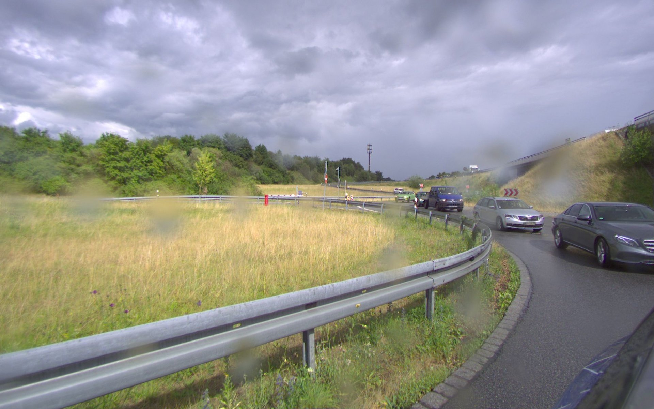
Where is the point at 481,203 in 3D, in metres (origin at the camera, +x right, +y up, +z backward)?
(8.31, -0.17, -17.66)

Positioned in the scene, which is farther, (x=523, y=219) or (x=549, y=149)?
(x=549, y=149)

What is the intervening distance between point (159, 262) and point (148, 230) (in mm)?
9996

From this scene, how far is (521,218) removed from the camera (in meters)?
14.3

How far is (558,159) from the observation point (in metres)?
32.9

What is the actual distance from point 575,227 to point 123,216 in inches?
1026

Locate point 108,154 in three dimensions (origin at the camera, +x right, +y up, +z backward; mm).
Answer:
(-30527, 6255, -48123)

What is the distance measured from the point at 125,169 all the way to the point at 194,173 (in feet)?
30.3

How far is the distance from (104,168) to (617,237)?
2240 inches

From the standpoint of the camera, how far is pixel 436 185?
26.9 metres

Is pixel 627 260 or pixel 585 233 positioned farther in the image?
pixel 585 233

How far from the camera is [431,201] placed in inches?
1088

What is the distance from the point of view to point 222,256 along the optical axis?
9.10m

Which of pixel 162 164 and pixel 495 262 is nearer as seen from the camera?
pixel 495 262

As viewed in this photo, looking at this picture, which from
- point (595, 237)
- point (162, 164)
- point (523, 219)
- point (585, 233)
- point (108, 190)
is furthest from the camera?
point (162, 164)

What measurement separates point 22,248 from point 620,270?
16273 millimetres

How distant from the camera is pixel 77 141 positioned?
157 ft

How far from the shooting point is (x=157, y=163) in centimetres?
5040

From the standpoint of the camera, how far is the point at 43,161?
46845 millimetres

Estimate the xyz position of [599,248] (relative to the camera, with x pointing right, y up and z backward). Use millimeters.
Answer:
(6616, -1102, -8077)

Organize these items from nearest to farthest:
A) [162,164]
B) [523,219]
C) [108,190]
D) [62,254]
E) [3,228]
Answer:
[62,254] < [523,219] < [3,228] < [108,190] < [162,164]

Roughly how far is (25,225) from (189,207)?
11795mm

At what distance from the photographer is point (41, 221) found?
1894 centimetres
